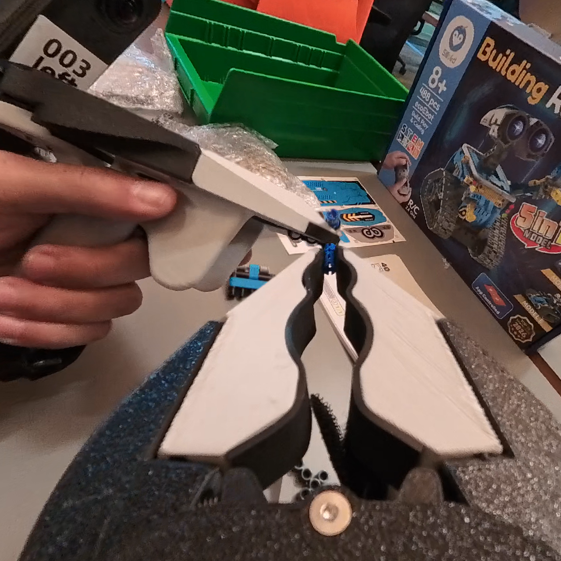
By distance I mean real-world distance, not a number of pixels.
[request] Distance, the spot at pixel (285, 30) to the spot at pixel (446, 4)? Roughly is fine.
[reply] It comes to 26cm.
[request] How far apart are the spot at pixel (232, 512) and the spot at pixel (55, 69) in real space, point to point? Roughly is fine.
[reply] It comes to 22cm.
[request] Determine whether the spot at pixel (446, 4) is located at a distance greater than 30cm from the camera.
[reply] Yes
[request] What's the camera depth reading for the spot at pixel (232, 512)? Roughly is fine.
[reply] Close to 5cm.
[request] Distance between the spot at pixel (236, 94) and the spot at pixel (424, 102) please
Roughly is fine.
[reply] Best guess: 22cm.
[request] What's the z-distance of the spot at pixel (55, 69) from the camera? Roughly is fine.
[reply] 19cm from the camera.
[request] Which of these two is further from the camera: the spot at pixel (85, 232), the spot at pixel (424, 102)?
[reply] The farther one is the spot at pixel (424, 102).
